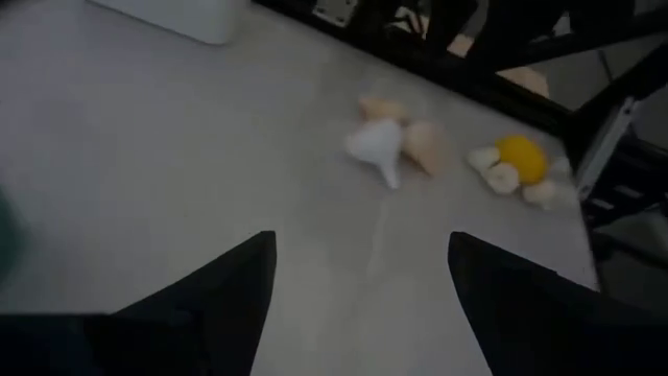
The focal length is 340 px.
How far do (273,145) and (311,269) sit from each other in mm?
142

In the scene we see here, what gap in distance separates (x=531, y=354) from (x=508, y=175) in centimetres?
38.7

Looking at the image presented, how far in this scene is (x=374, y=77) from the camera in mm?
483

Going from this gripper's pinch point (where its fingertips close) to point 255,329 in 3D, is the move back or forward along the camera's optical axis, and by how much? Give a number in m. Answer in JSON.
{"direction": "back", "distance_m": 0.023}

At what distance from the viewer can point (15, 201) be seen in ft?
0.858

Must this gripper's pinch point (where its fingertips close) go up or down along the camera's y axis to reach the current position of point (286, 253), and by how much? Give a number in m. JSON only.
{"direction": "down", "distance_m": 0.038}

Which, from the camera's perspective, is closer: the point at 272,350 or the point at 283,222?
the point at 272,350

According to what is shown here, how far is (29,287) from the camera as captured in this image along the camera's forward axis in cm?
23.6

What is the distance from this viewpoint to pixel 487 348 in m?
0.086

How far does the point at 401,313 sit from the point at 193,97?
12.19 inches

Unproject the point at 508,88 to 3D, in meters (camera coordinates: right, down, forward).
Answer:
(0.278, -0.167, 0.543)

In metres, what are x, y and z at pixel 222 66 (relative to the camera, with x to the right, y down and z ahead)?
(-0.136, -0.150, 0.403)

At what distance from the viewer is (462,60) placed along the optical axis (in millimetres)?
528

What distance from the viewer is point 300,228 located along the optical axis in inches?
12.86

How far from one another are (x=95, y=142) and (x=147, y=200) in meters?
0.077

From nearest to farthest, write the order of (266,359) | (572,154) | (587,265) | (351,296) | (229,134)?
(266,359)
(351,296)
(229,134)
(587,265)
(572,154)

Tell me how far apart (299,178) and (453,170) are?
0.673 ft

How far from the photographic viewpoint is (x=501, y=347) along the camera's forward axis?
0.261ft

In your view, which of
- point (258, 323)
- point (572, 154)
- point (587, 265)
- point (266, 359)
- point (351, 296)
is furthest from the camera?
point (572, 154)

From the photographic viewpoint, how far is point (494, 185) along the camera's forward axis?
0.421 meters

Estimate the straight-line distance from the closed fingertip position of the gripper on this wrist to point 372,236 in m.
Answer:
0.240

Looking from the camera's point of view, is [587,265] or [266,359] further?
[587,265]

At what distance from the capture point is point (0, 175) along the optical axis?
0.878 ft

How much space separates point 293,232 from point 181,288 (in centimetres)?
25.6

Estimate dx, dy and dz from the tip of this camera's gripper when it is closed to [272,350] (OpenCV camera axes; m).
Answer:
(-0.060, 0.106, 0.155)

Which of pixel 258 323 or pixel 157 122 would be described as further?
pixel 157 122

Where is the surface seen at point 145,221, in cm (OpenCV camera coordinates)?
(-16.2, 2.6, 28.5)
